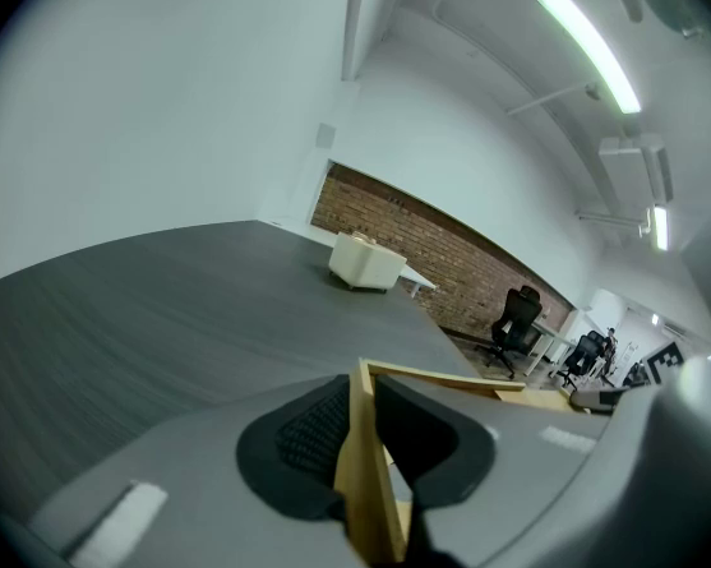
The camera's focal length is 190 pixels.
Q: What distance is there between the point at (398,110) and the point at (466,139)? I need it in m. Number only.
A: 0.79
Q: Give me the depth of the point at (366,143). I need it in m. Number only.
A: 1.59
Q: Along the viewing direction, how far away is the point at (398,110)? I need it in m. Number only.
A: 1.49
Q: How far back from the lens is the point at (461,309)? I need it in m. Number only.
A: 2.43
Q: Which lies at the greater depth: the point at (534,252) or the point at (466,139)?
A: point at (534,252)
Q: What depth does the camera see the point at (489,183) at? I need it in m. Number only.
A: 1.79
